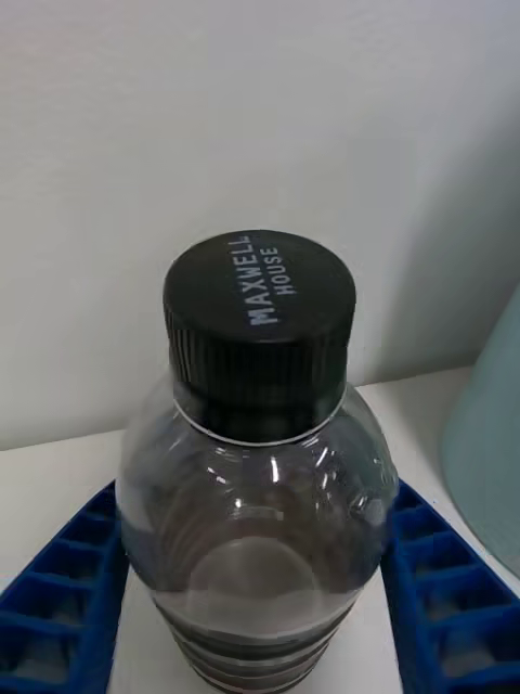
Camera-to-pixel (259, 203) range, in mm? 191 mm
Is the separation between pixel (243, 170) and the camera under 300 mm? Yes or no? yes
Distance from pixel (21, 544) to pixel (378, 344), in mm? 232 mm
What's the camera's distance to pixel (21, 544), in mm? 212 mm
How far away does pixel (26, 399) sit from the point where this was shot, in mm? 237 mm
